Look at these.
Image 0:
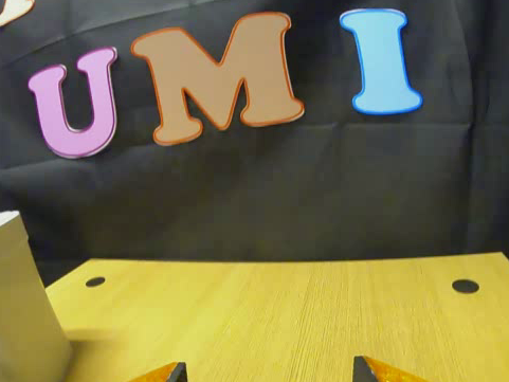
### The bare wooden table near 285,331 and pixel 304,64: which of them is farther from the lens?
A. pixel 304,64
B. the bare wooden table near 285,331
A

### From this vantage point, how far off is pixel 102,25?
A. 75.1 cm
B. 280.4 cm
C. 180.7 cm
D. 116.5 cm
A

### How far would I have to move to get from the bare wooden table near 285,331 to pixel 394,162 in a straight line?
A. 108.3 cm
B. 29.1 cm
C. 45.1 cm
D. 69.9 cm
C

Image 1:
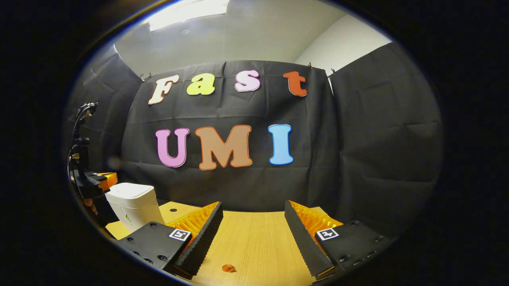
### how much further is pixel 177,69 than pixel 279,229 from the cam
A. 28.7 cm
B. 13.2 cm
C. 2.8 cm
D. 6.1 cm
A

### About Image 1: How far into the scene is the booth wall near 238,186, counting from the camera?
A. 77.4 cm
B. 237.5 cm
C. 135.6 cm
A

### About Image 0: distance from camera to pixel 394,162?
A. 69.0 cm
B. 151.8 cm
A

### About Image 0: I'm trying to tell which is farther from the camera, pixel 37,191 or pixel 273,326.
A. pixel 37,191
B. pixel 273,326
A

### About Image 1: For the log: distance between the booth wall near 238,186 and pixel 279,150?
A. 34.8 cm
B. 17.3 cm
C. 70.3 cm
A

